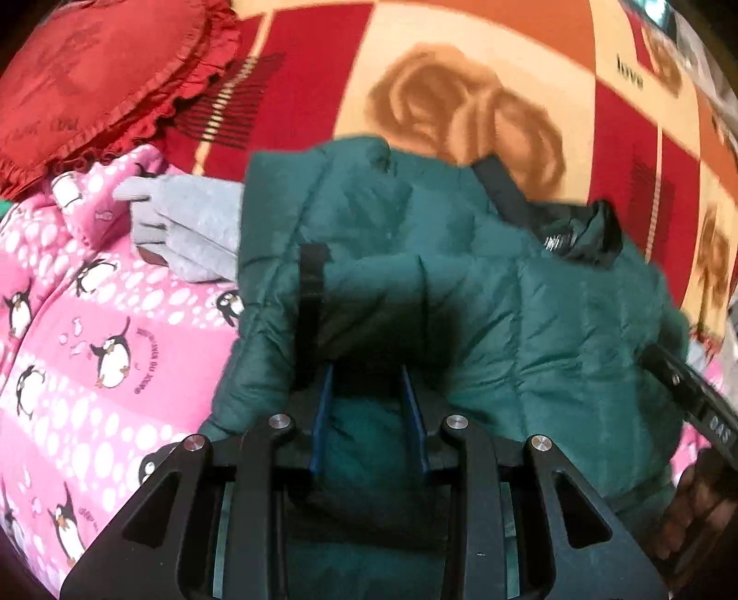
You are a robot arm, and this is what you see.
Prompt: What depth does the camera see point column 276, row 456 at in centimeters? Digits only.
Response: 6.5

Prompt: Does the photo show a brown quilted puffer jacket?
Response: Nope.

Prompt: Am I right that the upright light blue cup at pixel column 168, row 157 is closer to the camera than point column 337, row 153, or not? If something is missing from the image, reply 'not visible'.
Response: not visible

